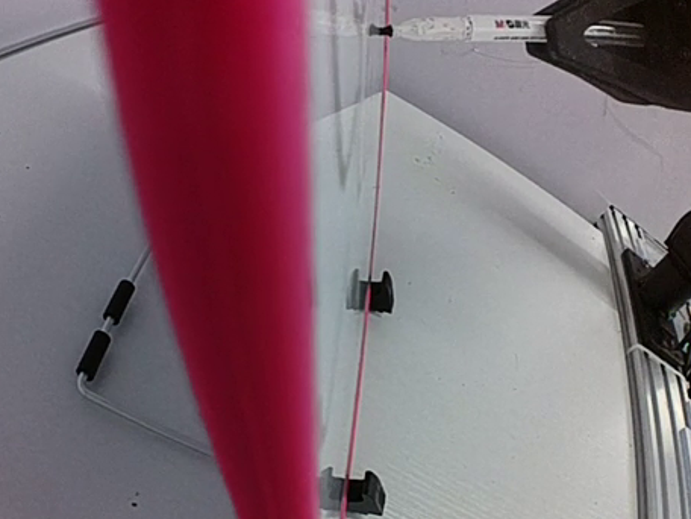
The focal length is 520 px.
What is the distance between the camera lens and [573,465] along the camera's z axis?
0.35m

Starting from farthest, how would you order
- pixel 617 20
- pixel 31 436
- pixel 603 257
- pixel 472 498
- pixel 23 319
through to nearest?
pixel 603 257 → pixel 472 498 → pixel 23 319 → pixel 31 436 → pixel 617 20

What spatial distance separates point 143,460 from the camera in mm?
227

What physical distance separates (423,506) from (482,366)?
0.14 metres

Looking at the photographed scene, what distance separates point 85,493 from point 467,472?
22.6 centimetres

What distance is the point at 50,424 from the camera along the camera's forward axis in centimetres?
21.6

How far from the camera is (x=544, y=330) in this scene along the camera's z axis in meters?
0.46

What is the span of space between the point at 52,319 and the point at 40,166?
14.3 centimetres

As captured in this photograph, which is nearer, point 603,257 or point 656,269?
point 656,269

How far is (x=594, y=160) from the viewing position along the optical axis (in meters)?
0.70

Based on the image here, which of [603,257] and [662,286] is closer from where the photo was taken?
[662,286]

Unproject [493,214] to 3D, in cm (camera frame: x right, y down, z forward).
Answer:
(16.7, -5.1, 56.6)

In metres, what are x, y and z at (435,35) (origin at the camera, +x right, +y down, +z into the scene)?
(0.031, -0.076, 0.164)

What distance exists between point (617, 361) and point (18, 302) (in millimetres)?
524

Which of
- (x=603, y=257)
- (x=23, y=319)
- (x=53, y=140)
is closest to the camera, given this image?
(x=23, y=319)

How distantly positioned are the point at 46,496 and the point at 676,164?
837mm

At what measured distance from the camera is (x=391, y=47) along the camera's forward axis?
2.249 ft

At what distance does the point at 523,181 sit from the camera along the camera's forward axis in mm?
689

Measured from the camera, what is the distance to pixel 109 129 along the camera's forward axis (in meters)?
0.39

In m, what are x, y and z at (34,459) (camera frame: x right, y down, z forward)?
(-0.147, 0.094, 0.201)

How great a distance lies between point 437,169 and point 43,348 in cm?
46.1

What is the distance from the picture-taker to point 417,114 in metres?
0.68

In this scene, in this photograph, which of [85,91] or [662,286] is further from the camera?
[662,286]
